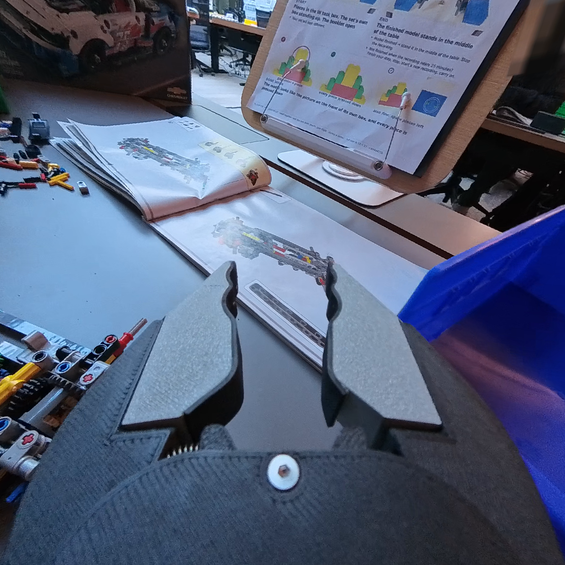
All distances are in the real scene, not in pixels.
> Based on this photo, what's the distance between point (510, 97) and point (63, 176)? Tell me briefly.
About 2153 mm, straight-line.
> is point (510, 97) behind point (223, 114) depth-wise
Yes
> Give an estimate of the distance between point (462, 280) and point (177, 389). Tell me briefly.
Approximately 185 mm.
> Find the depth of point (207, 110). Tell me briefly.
Around 671 mm.
